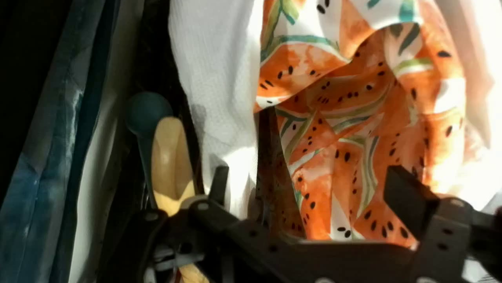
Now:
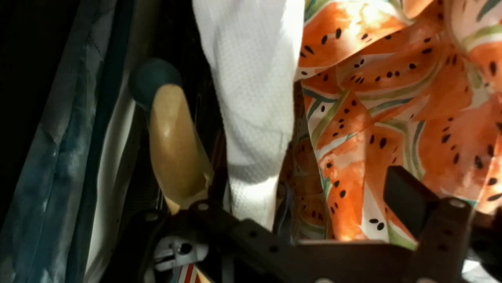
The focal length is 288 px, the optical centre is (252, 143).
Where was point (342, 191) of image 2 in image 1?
[312, 202]
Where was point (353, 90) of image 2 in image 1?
[320, 110]
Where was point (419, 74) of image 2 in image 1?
[375, 94]
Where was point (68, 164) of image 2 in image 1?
[49, 191]
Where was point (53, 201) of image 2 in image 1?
[35, 226]
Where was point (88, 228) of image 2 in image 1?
[68, 250]
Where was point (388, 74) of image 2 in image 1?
[348, 95]
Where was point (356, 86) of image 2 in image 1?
[322, 106]
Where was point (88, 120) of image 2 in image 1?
[68, 149]
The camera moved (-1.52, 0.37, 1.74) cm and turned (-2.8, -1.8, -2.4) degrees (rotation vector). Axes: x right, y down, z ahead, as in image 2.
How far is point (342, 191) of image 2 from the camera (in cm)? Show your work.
Same point in image 1: (312, 202)
Lens distortion: small
With the camera's turn undone = (312, 202) rotated by (2.8, 1.8, 2.4) degrees = (319, 190)
Disparity in x = 319 - 342 = -23 px
Pixels from centre = 319 - 252 = 67 px
Depth = (focal length * move right - pixels from centre * move ahead) / disparity = (288 * (-1.52) - 67 * 1.74) / (-23) = (-437.76 - 116.58) / (-23) = -554.34 / (-23) = 24.1 cm
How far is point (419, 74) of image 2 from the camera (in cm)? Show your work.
Same point in image 1: (375, 94)
Lens distortion: small
With the camera's turn undone = (375, 94) rotated by (2.8, 1.8, 2.4) degrees = (389, 84)
Disparity in x = 389 - 419 = -30 px
Pixels from centre = 389 - 252 = 137 px
Depth = (focal length * move right - pixels from centre * move ahead) / disparity = (288 * (-1.52) - 137 * 1.74) / (-30) = (-437.76 - 238.38) / (-30) = -676.14 / (-30) = 22.5 cm
